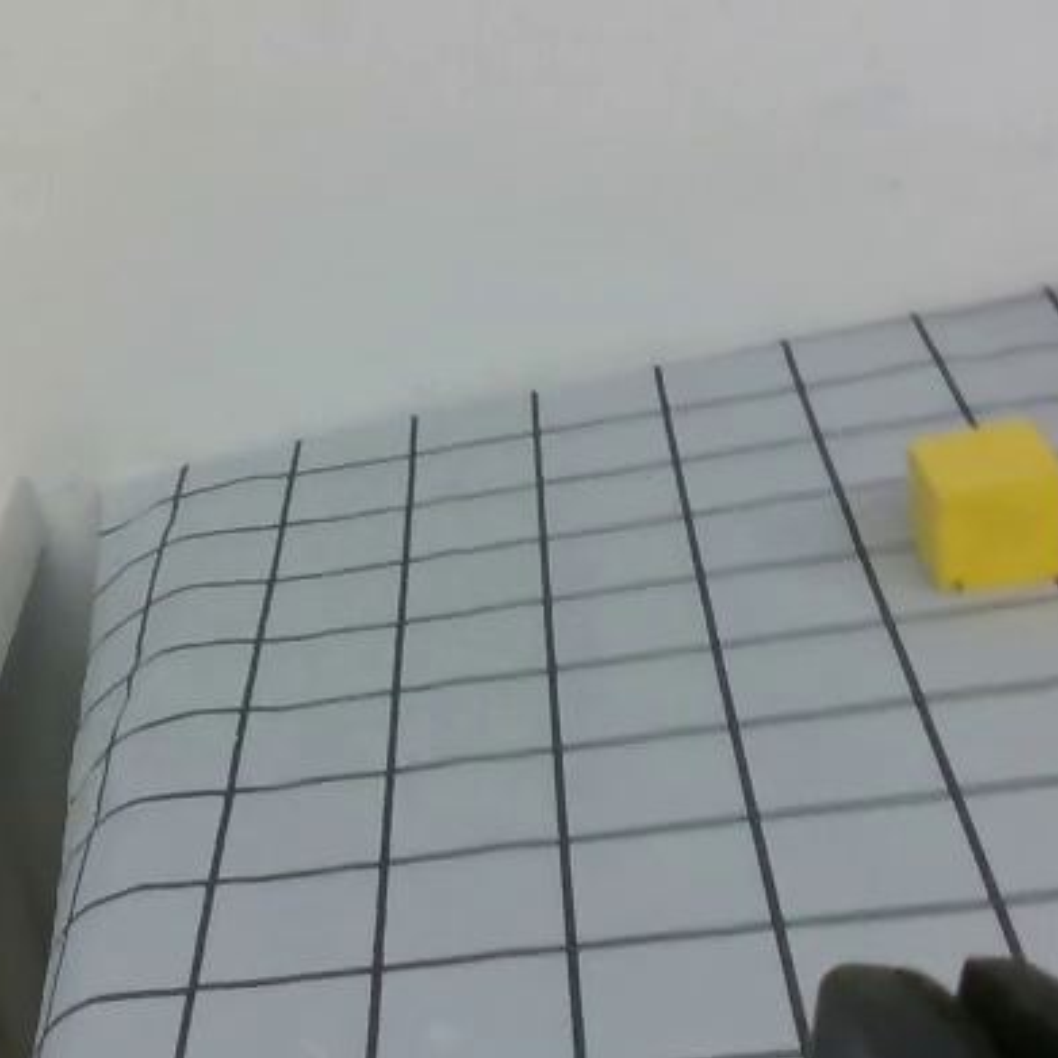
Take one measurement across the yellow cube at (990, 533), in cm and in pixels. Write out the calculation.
Physical size ≈ 4.8 cm
Opposite edges: (990, 426), (990, 591)
Size in the image = 591 − 426 = 165 px
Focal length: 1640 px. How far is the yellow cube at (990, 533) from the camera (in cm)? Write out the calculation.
Depth = focal length × physical size ÷ size in the image = 1640 × 4.8 ÷ 165 = 47.7 cm
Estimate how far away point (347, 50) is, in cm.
59.9
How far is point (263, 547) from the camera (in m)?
0.61
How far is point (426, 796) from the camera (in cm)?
45.9
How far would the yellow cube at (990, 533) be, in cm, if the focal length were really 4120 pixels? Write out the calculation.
Depth = focal length × physical size ÷ size in the image = 4120 × 4.8 ÷ 165 = 119.9 cm
